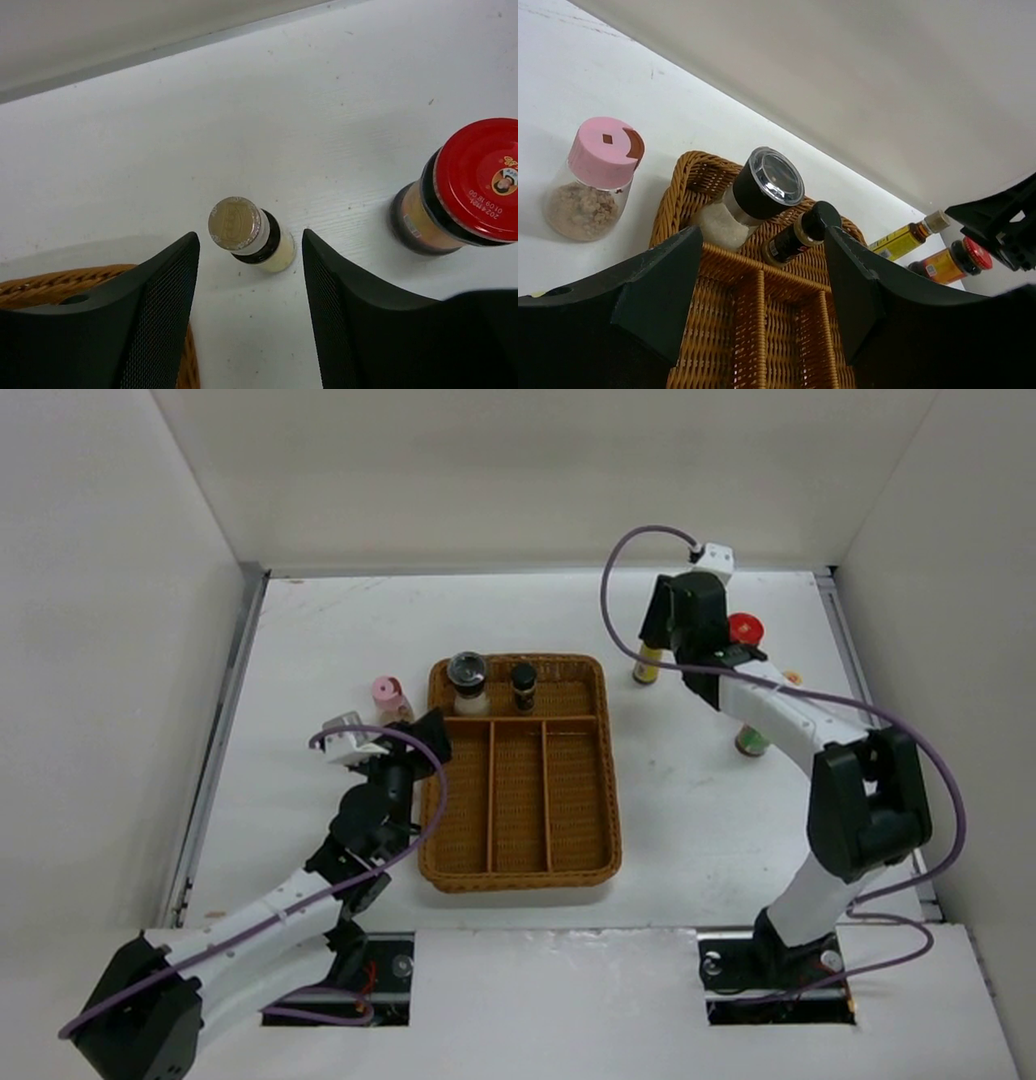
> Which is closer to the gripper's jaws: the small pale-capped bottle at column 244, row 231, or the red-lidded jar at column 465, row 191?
the small pale-capped bottle
